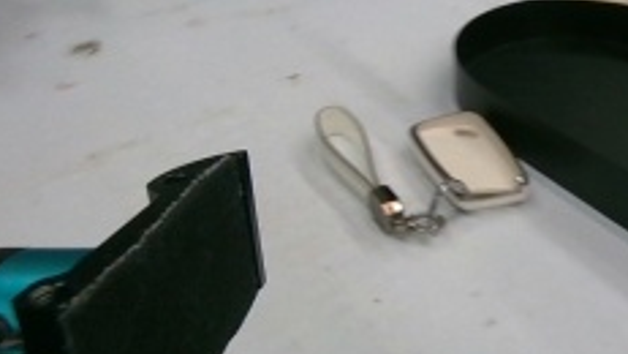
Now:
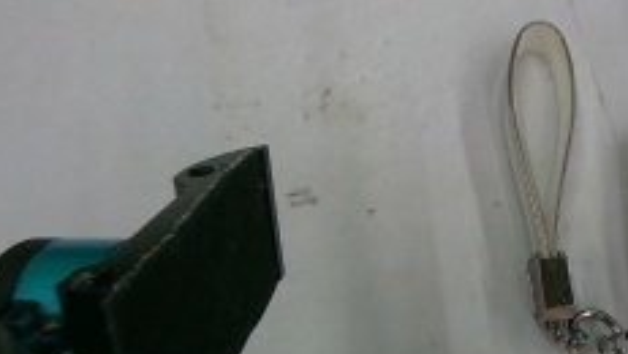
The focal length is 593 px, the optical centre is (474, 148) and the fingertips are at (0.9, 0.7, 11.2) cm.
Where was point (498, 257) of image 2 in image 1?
[352, 219]
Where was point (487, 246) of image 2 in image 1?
[342, 216]
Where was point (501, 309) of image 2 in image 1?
[364, 239]
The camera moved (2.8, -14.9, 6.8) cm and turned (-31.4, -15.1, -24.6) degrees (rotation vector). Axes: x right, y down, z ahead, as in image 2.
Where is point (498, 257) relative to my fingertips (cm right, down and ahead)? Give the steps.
Match in image 1: (352, 219)
Lens distortion: small
With the camera's turn undone = (352, 219) rotated by (31.4, 15.1, 24.6) degrees = (560, -142)
Disparity in y = -142 - 257 = -399 px
Pixels from centre = -142 - 148 = -290 px
Depth = (focal length * move down - pixels from centre * move ahead) / disparity = (593 * (-14.9) - (-290) * 6.8) / (-399) = (-8835.7 - (-1972)) / (-399) = -6863.7 / (-399) = 17.2 cm
Right of the camera = (x - centre x) * depth / focal length = (498 - 474) * 17.2 / 593 = 0.7 cm
Down from the camera = (y - centre y) * depth / focal length = (257 - 148) * 17.2 / 593 = 3.2 cm
Offset = (right, down, depth) - fingertips = (0.7, 3.2, 17.2) - (0.9, 0.7, 11.2) = (-0.2, 2.5, 6.0) cm
Between the fingers? no
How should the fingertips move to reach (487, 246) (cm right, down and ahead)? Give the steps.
Match in image 1: (342, 216)
Lens distortion: small
With the camera's turn undone = (342, 216) rotated by (31.4, 15.1, 24.6) degrees = (552, -149)
Disparity in y = -149 - 246 = -395 px
Pixels from centre = -149 - 148 = -297 px
Depth = (focal length * move down - pixels from centre * move ahead) / disparity = (593 * (-14.9) - (-297) * 6.8) / (-395) = (-8835.7 - (-2019.6)) / (-395) = -6816.1 / (-395) = 17.3 cm
Right of the camera = (x - centre x) * depth / focal length = (487 - 474) * 17.3 / 593 = 0.4 cm
Down from the camera = (y - centre y) * depth / focal length = (246 - 148) * 17.3 / 593 = 2.9 cm
Offset = (right, down, depth) - fingertips = (0.4, 2.9, 17.3) - (0.9, 0.7, 11.2) = (-0.5, 2.2, 6.1) cm
Between the fingers? no
